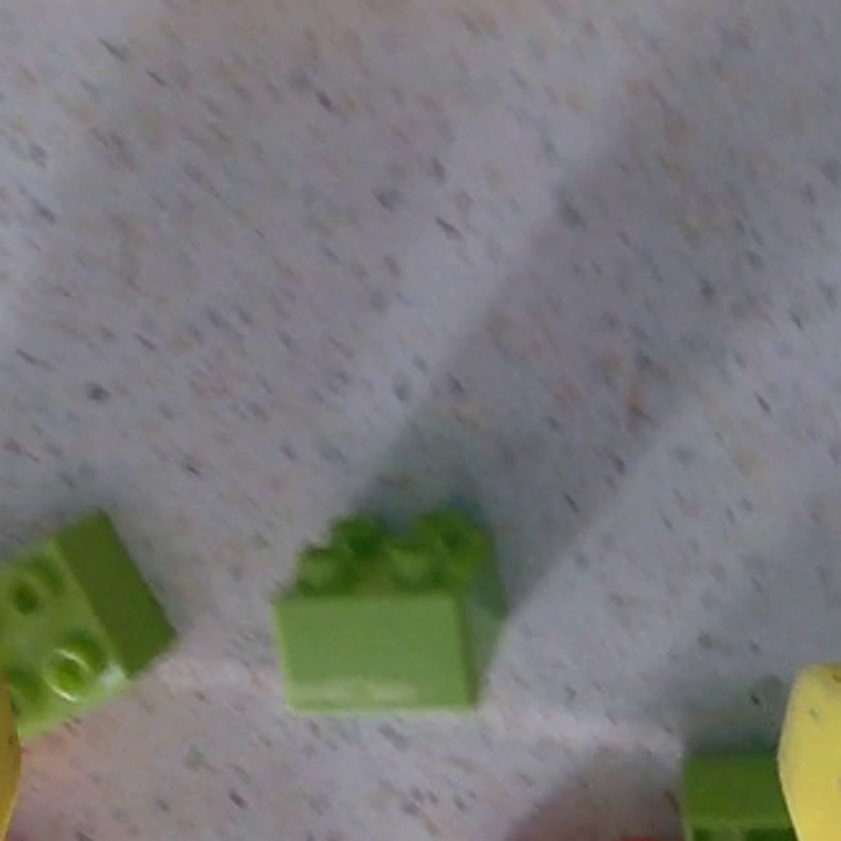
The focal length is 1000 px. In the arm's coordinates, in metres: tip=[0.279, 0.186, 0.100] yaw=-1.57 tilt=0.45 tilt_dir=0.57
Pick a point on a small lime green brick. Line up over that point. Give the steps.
Small lime green brick: pixel (384, 614)
Spot straight below the gripper: (521, 499)
Offset right in the image ≈ -0.018 m
Offset up in the image ≈ -0.012 m
Image right, in the arm's axes = (cos(yaw), sin(yaw)) = (cos(-1.57), sin(-1.57)) = (0.001, -1.000)
Image up, in the arm's axes = (-sin(yaw), cos(yaw)) = (1.000, 0.001)
Move = offset right * image right + offset up * image up = -0.018 * (0.001, -1.000) + (-0.012) * (1.000, 0.001) = (-0.012, 0.018) m
Goal = tip + move = (0.279, 0.186) + (-0.012, 0.018) = (0.267, 0.204) m
Distance to move = sqrt((-0.012)^2 + 0.018^2) = 0.022 m
Lined up already (within 0.02 m)? 0.022 >= 0.02, so no
